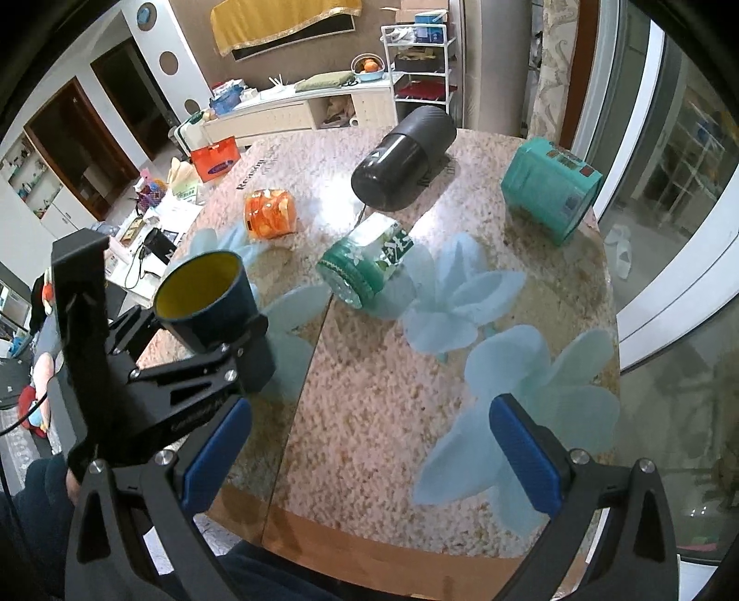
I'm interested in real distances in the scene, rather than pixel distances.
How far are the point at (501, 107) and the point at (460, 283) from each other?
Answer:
About 1493 mm
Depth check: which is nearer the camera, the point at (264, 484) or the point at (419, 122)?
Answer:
The point at (264, 484)
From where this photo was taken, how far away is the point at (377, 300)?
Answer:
About 299 mm
